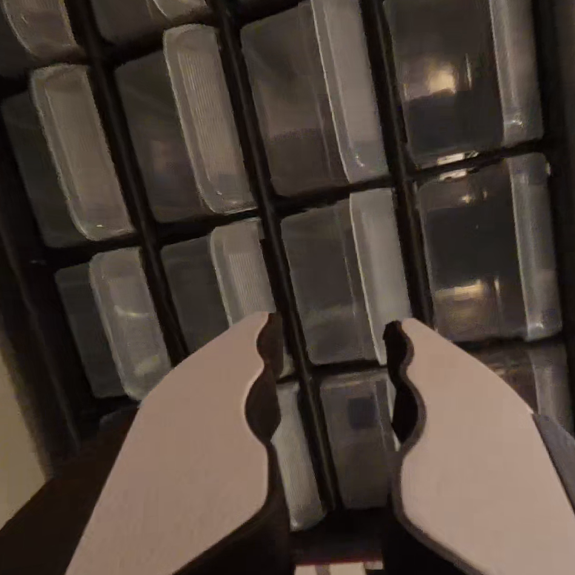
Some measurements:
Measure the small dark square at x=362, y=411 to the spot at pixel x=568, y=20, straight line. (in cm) 13.2
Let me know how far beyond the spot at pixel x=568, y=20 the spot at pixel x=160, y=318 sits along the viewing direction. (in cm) 5.2
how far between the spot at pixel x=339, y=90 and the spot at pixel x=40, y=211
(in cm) 11.9
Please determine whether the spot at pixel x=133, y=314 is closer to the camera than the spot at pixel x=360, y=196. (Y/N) N
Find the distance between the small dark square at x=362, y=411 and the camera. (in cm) 17.4
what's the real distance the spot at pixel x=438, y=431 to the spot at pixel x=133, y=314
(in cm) 13.3
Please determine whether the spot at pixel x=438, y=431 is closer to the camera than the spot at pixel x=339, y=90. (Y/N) Y
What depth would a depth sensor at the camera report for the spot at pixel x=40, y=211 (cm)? 19.8
